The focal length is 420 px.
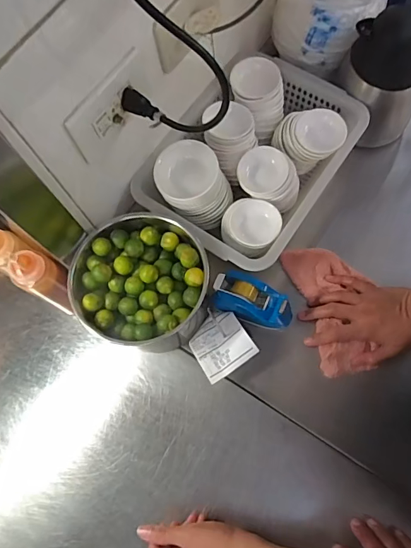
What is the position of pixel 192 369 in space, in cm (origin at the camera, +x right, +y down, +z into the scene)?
(-1.7, 14.0, 61.7)

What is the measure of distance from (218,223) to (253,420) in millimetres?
291

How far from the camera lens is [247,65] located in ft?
2.13

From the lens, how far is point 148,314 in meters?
0.57

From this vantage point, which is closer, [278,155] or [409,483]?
[409,483]

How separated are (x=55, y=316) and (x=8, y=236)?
0.16 meters

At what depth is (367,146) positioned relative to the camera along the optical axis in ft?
2.28

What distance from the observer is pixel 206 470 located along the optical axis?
0.57m

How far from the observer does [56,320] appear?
665mm

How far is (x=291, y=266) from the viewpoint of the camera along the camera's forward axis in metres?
0.65

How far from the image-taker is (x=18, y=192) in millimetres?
618

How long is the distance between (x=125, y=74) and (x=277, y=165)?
0.23m

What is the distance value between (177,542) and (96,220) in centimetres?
42.3

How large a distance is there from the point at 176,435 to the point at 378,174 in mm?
522

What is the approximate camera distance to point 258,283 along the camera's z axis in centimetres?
59.3

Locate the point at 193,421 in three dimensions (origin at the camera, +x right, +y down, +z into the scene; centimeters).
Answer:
(-1.6, 21.0, 59.4)

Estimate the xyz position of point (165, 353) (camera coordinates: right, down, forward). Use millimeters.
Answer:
(-57, 119, 626)

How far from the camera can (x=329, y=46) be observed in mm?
636

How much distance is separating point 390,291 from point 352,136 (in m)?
0.23

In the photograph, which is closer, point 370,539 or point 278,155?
point 370,539

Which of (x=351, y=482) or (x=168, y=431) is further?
(x=168, y=431)
